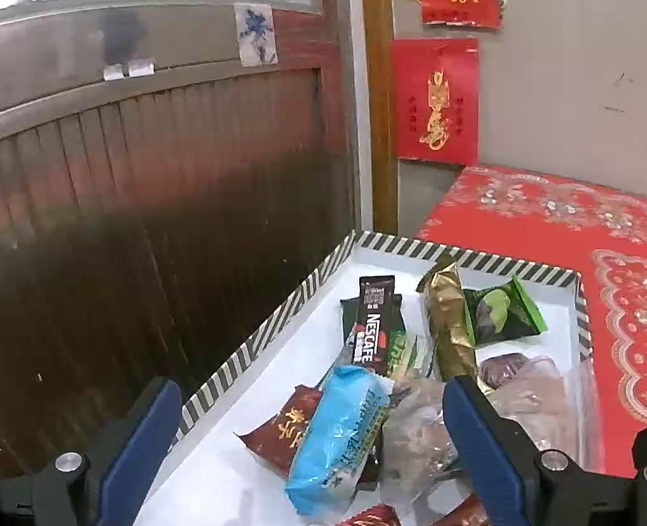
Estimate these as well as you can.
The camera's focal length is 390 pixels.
Checking point (490, 295) against point (541, 162), the farther from the camera turns out to be point (541, 162).
Of point (403, 84) and point (12, 309), the shallower in depth is point (12, 309).
The straight-line distance between point (153, 387) and point (12, 309) is 0.265 m.
Seen from the camera, point (153, 387) lies at a depth of 0.096 m.
